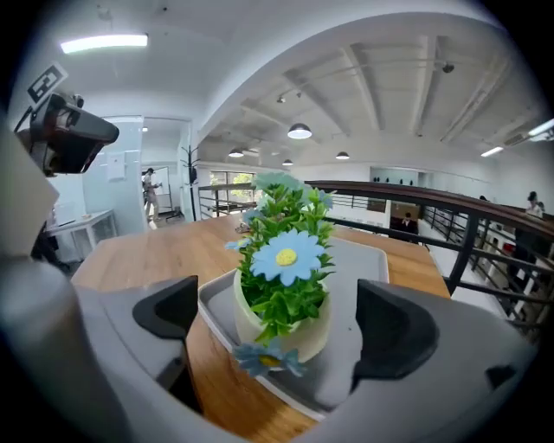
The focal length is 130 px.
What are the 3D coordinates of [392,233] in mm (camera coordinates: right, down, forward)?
(626, 81, 559)

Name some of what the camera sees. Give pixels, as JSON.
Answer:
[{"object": "grey tray", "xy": [363, 260]}, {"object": "potted flower", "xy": [281, 286]}]

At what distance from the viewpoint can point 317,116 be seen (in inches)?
160.47

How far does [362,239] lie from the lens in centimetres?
47.6

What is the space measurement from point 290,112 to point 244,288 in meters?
5.36

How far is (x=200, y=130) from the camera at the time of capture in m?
2.25

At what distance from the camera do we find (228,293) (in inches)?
8.73

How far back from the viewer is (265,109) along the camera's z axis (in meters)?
3.67

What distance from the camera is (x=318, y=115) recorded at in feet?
13.16

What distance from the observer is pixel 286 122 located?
449.5 centimetres

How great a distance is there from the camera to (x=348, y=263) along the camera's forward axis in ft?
0.99

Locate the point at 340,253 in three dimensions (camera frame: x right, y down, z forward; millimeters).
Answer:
(187, 103, 345)
